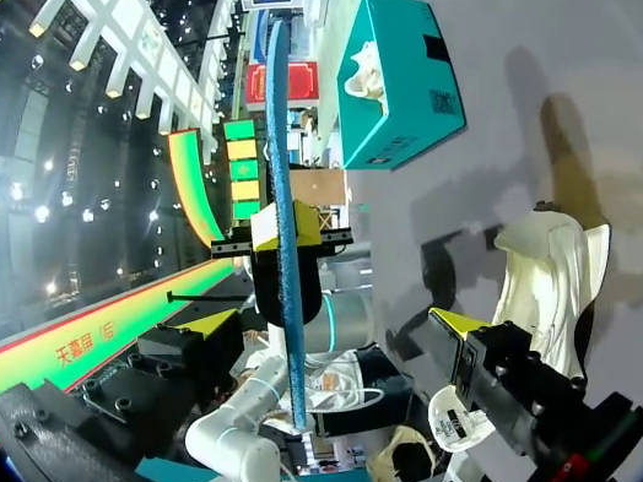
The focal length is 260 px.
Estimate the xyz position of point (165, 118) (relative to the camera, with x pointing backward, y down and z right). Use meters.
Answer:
(-5.997, -3.463, -4.652)

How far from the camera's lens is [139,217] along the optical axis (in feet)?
18.897

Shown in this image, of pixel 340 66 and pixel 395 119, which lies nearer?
pixel 395 119

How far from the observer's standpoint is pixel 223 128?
24.275 feet

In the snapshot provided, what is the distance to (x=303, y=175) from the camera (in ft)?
15.906

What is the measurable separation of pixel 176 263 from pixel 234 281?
2078mm

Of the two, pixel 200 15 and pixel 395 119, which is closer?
pixel 395 119

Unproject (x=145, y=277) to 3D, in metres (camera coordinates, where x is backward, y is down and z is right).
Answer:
(-5.962, 1.107, -4.864)

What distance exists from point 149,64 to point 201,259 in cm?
650.2

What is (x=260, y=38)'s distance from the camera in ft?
20.215

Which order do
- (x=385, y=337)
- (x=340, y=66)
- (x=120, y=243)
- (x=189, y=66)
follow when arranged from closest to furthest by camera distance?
(x=340, y=66)
(x=385, y=337)
(x=120, y=243)
(x=189, y=66)

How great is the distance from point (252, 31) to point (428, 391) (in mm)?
9397

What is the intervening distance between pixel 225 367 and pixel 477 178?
401 millimetres

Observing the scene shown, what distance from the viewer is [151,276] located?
6254 millimetres

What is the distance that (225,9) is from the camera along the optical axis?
19.357 feet

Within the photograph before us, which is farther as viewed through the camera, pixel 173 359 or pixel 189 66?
pixel 189 66

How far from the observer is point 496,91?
0.831 feet

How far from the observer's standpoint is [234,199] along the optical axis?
7.784 meters

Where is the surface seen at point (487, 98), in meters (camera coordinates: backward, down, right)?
(-0.275, -0.200, 0.238)

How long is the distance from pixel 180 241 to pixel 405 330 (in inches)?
329.30

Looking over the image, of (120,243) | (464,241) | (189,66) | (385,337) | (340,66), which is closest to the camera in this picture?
(464,241)

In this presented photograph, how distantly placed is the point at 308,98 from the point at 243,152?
2618mm

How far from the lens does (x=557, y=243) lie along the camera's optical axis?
0.138 metres
